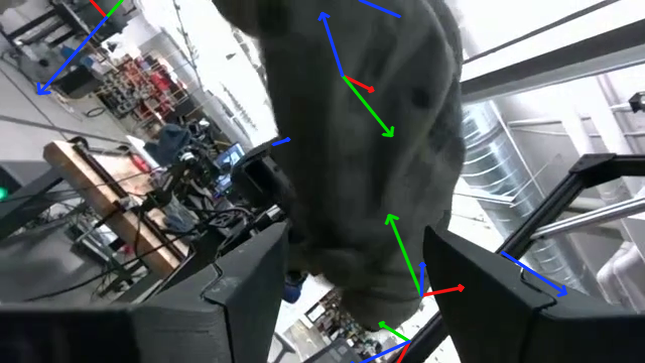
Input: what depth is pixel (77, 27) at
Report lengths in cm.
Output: 433 centimetres
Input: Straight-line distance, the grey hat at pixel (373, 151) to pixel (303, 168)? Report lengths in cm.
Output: 3 centimetres
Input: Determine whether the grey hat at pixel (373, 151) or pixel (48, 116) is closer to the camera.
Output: the grey hat at pixel (373, 151)
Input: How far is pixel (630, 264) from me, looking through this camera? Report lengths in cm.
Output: 211 centimetres
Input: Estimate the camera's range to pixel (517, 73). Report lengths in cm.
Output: 125 centimetres
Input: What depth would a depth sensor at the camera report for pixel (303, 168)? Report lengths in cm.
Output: 11 centimetres
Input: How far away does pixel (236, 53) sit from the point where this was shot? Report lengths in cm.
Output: 481 centimetres
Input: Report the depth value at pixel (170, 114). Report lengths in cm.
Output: 496 centimetres
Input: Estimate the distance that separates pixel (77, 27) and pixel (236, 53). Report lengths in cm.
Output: 208 centimetres
